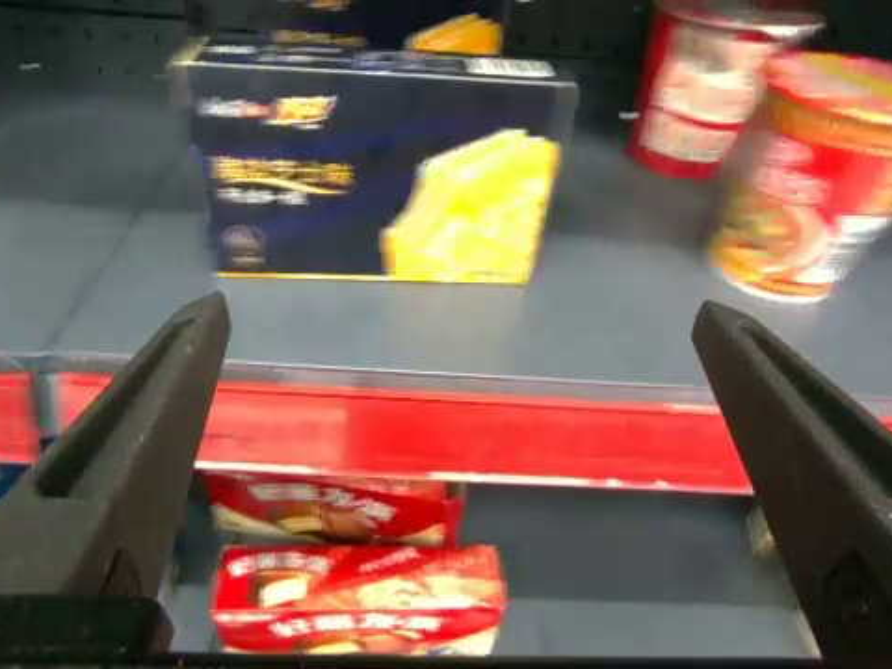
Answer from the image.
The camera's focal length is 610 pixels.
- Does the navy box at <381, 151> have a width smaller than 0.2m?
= yes
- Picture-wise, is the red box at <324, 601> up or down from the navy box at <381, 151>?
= down
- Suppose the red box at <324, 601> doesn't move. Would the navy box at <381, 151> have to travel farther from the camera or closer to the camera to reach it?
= farther
